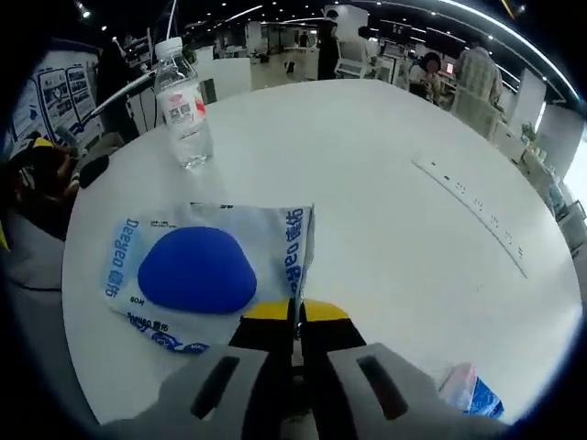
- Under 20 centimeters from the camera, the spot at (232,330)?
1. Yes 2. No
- 1.
